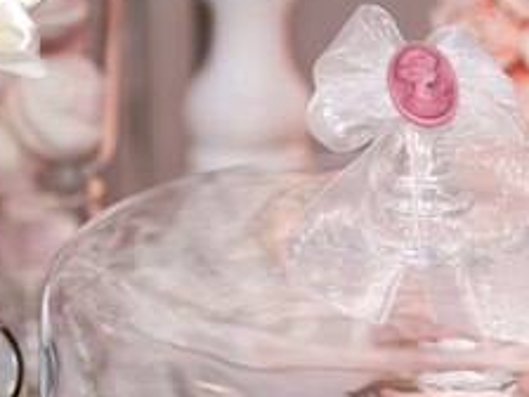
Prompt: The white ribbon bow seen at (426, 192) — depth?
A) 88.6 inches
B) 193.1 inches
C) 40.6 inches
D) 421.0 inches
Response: C) 40.6 inches

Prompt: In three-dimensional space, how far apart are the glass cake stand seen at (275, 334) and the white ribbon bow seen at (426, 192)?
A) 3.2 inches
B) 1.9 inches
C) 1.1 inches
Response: A) 3.2 inches

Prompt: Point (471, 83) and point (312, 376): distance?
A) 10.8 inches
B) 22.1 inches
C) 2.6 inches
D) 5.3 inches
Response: D) 5.3 inches

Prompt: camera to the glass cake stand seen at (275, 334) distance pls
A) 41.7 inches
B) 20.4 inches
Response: A) 41.7 inches

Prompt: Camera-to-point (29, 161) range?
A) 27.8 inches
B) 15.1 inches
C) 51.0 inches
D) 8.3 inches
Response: C) 51.0 inches

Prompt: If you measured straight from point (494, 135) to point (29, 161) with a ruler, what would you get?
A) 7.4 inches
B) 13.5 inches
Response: B) 13.5 inches

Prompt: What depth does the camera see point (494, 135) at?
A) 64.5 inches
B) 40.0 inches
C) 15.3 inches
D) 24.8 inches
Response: B) 40.0 inches

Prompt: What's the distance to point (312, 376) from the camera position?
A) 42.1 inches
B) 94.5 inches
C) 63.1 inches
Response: A) 42.1 inches

